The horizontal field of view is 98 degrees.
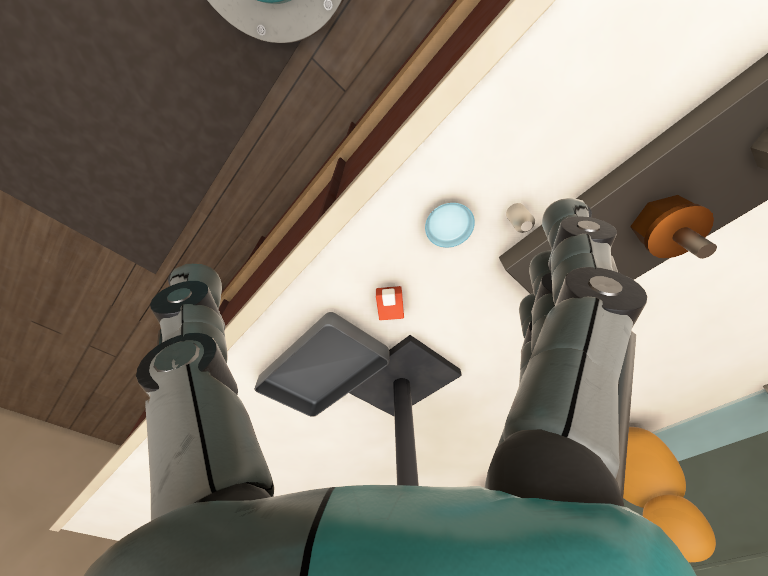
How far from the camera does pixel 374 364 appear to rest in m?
0.522

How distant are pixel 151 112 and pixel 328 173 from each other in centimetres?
82.4

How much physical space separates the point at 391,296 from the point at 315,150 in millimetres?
1029

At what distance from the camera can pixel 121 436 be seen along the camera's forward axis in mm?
2461

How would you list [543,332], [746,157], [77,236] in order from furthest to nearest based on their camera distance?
1. [77,236]
2. [746,157]
3. [543,332]

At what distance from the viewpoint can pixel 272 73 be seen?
3.609ft

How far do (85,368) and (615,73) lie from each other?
271.2 centimetres

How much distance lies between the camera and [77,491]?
2240mm

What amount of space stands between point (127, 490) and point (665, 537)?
1.127 m

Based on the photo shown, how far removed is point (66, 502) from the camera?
217.6 cm

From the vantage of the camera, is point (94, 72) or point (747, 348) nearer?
point (747, 348)

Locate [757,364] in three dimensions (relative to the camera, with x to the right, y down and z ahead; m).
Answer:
(0.619, 0.127, 0.550)

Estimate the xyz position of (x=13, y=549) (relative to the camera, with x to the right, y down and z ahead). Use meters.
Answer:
(-2.146, 1.515, 1.925)

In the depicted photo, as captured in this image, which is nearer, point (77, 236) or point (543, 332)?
point (543, 332)

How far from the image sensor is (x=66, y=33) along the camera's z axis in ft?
3.387

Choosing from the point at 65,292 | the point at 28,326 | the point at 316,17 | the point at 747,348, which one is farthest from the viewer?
the point at 28,326

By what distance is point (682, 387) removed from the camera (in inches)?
23.08

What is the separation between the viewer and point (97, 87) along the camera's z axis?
1.119 metres

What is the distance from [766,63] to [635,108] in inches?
3.85

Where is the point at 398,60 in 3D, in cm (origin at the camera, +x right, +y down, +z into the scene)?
(4.7, -74.5, 108.8)

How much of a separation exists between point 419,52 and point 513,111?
502 millimetres

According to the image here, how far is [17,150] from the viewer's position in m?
1.238

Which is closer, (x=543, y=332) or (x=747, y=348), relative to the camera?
(x=543, y=332)
